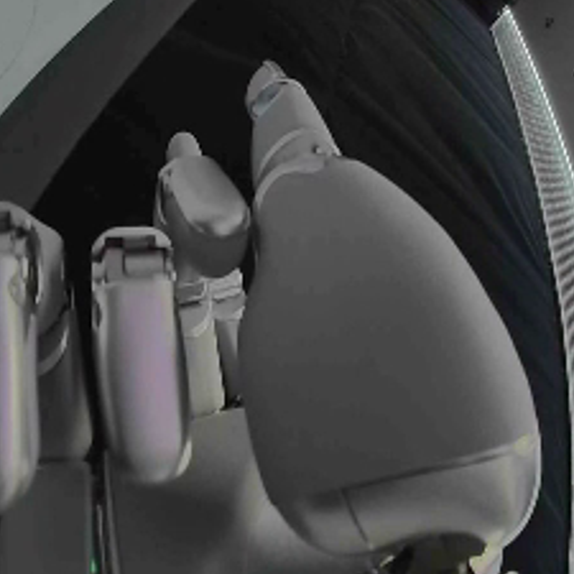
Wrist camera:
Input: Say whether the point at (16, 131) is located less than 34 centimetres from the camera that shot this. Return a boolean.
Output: True
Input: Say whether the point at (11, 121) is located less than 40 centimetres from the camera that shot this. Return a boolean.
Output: True
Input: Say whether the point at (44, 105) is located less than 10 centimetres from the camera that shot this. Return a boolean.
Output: False
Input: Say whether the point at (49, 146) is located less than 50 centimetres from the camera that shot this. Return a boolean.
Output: True
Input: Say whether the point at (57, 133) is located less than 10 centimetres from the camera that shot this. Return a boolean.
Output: False
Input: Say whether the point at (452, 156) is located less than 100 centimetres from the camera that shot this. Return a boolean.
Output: True
